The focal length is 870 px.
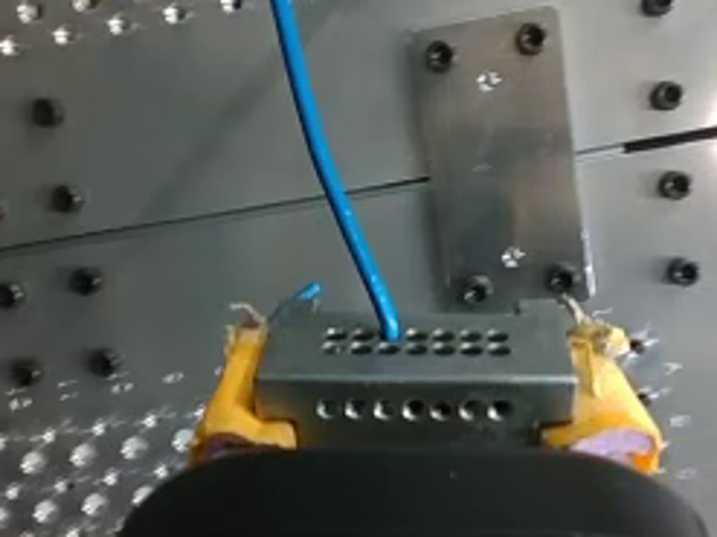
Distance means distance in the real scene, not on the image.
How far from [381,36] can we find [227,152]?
0.070 metres

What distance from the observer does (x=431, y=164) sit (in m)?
0.325

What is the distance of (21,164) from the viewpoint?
1.084 feet

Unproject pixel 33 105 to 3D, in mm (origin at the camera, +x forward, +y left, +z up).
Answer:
(328, 116, 58)

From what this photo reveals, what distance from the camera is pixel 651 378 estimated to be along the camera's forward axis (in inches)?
12.89

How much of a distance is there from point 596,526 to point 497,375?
0.039 m

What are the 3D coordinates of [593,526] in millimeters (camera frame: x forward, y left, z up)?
(78, -22, -24)

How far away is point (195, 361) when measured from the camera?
33.2cm

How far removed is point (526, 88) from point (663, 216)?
69mm

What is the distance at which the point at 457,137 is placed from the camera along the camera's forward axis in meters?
0.322

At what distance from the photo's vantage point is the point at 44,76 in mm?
328

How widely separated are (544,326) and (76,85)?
0.812 ft

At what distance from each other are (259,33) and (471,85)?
0.078 metres

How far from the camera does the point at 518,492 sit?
8.3 centimetres

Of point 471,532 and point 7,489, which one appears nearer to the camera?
point 471,532

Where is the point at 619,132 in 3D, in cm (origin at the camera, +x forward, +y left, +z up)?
(31.6, -9.5, 5.0)

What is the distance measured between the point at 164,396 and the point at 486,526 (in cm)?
27.1

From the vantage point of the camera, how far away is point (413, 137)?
12.88 inches

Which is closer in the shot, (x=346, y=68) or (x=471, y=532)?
(x=471, y=532)

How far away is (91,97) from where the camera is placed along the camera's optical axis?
326 mm
